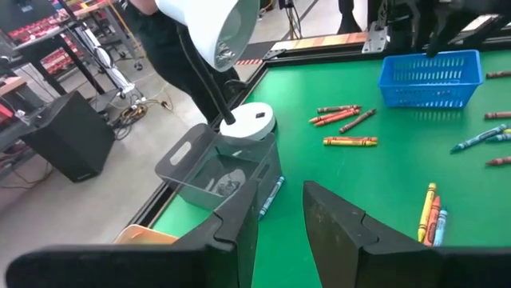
Measured against the claw, the orange crayon @ (435, 207) lies right.
Looking down the gripper's axis, the fingertips are behind the orange crayon @ (435, 207) by 0.19 metres.
The blue crayon @ (268, 201) lies roughly 0.32 metres from the fingertips.
From the hand camera's perspective, the orange crayon @ (435, 207) is offset from the gripper centerline by 0.13 metres down.
